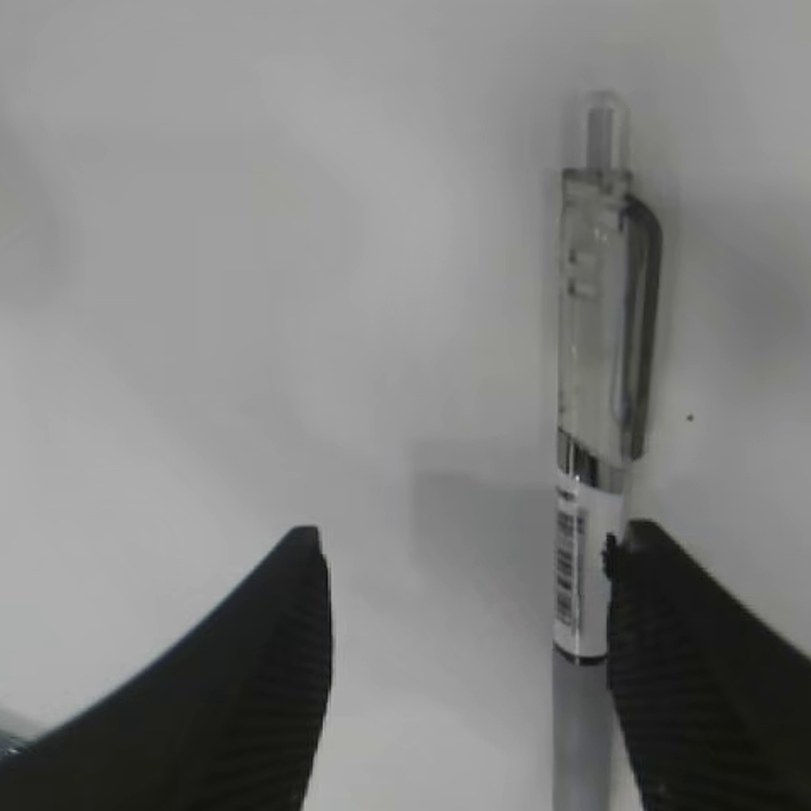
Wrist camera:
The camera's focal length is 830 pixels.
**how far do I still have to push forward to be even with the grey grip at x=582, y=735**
About 0.011 m

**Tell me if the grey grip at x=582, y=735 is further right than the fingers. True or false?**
True

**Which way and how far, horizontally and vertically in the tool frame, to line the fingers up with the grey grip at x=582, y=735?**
0.021 m right and 0.050 m down

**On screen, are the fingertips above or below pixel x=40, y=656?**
Above

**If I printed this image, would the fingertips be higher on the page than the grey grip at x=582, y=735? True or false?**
True

